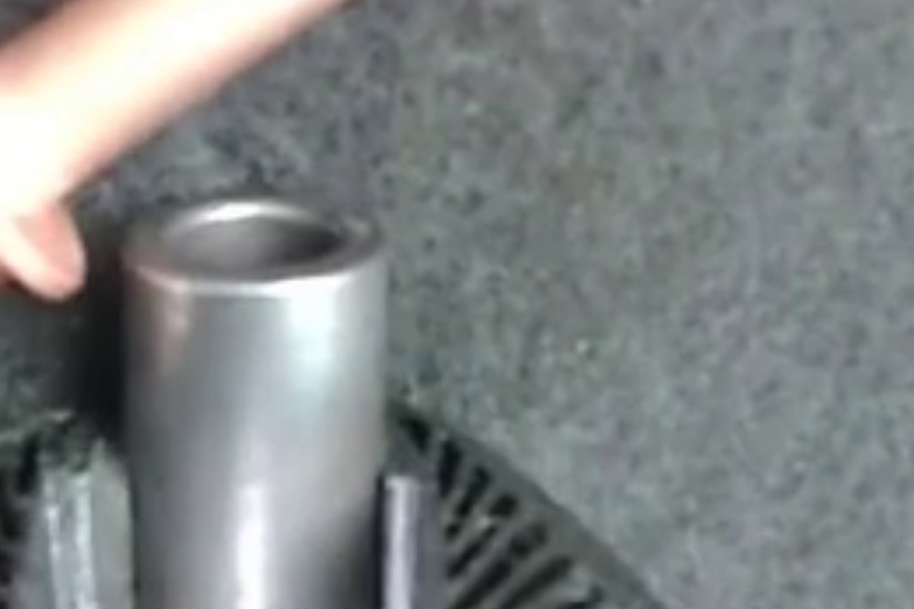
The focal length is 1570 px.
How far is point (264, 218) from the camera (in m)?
0.138
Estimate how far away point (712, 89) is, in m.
0.146
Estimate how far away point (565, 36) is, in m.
0.143
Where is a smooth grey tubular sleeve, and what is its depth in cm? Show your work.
Pixel: (253, 295)
Endpoints: (127, 469), (379, 469)
Size in pixels = 379 - 127 = 252 px
Actual size ~ 2.0 cm
Depth = focal length * actual size / size in pixels = 1570 * 2.0 / 252 = 12.5 cm
